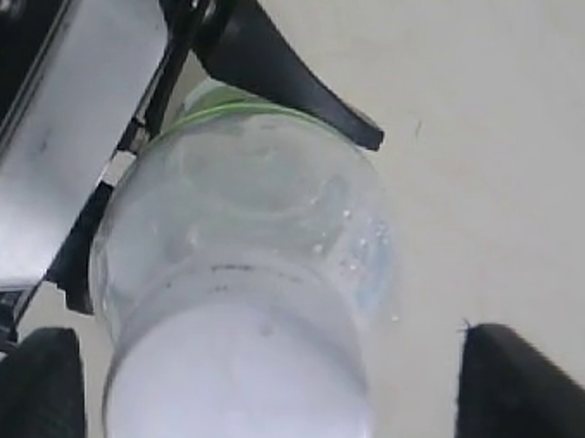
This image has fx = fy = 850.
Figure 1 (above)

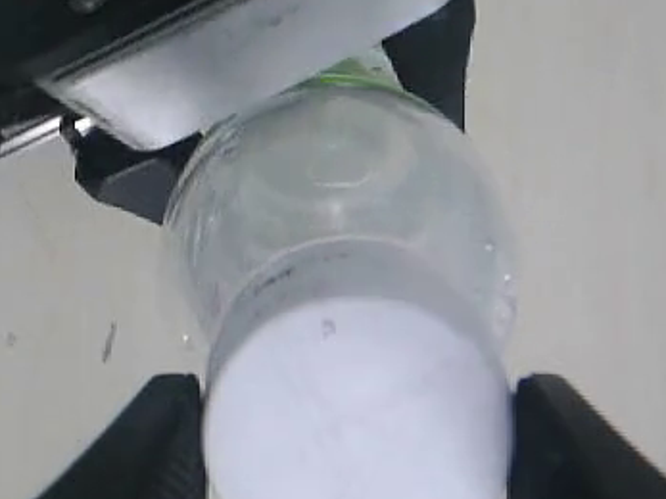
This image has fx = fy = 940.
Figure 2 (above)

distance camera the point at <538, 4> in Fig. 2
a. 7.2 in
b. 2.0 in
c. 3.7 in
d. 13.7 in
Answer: d.
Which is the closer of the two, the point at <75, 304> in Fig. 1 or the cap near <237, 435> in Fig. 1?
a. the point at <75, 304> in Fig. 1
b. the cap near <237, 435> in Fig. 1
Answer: b.
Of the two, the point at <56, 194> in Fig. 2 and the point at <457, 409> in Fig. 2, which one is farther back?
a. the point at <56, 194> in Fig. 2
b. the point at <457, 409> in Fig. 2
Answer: a.
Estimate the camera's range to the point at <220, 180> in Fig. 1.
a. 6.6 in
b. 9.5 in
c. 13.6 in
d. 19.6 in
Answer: a.
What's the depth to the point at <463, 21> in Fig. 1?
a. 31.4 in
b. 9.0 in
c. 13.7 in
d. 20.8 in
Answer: c.
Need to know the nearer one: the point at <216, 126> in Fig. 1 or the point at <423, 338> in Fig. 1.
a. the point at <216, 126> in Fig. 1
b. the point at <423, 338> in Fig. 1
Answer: a.
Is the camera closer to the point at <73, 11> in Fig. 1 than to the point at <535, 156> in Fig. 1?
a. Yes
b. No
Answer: a.
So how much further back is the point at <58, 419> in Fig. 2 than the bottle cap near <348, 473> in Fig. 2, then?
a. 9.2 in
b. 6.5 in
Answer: a.
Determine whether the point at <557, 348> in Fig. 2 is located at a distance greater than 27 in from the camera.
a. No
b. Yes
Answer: a.
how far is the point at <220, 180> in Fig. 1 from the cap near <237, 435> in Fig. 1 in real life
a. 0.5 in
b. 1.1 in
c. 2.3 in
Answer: c.
